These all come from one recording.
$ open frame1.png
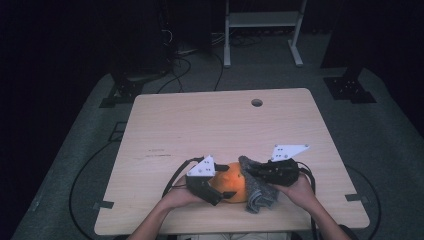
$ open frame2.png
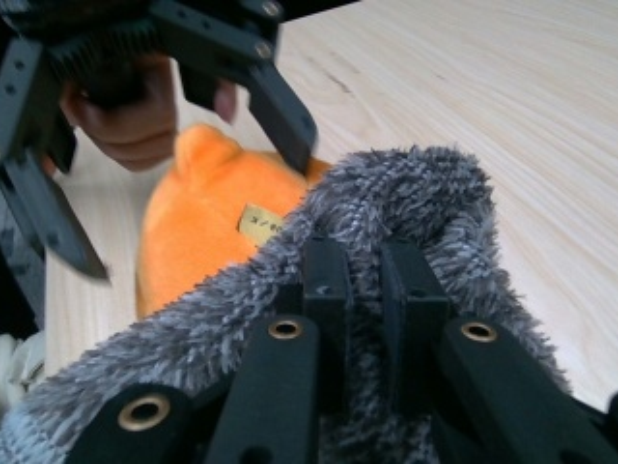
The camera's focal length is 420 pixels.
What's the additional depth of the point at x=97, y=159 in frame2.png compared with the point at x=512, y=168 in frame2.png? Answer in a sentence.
How much farther the point at x=97, y=159 in frame2.png is than the point at x=512, y=168 in frame2.png from the camera: 71 millimeters.
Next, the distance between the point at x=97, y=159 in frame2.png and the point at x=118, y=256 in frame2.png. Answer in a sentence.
Between the point at x=97, y=159 in frame2.png and the point at x=118, y=256 in frame2.png, the distance is 126 millimeters.
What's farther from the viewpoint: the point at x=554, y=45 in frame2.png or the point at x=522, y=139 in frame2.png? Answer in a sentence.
Comparing how far the point at x=554, y=45 in frame2.png and the point at x=522, y=139 in frame2.png are from the camera, the farther is the point at x=554, y=45 in frame2.png.
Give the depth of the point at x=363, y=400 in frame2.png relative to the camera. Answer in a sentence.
Looking through the camera, the point at x=363, y=400 in frame2.png is about 81 millimeters away.
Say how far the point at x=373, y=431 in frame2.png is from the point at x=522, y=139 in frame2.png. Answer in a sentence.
Measured in 3D, the distance from the point at x=373, y=431 in frame2.png to the point at x=522, y=139 in frame2.png is 286 millimeters.
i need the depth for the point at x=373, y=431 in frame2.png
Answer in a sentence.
The point at x=373, y=431 in frame2.png is at a depth of 79 millimeters.
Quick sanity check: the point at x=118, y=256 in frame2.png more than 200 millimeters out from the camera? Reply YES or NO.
YES
